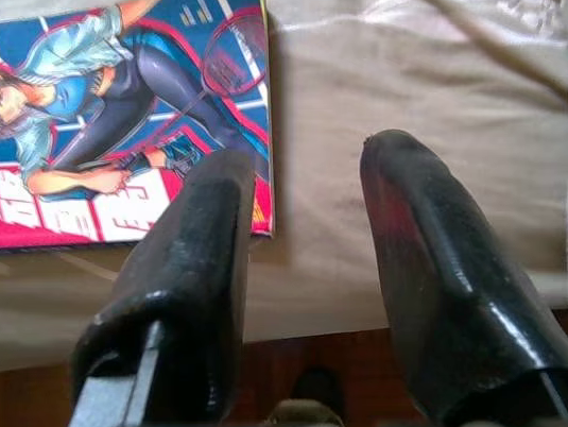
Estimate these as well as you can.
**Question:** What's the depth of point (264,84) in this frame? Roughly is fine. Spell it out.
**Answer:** two hundred forty-four millimetres

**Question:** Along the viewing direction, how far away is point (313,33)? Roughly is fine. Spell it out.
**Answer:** two hundred fifty-two millimetres

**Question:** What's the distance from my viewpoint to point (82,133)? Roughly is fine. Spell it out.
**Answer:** two hundred fifty-six millimetres

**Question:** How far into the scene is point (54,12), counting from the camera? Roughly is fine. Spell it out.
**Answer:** two hundred seventy-nine millimetres

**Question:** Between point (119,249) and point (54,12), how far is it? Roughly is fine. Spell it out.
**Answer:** one hundred sixty-six millimetres

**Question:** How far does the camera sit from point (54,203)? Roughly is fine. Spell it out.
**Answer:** two hundred fifty millimetres

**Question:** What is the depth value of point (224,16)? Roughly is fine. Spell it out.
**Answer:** two hundred fifty-five millimetres

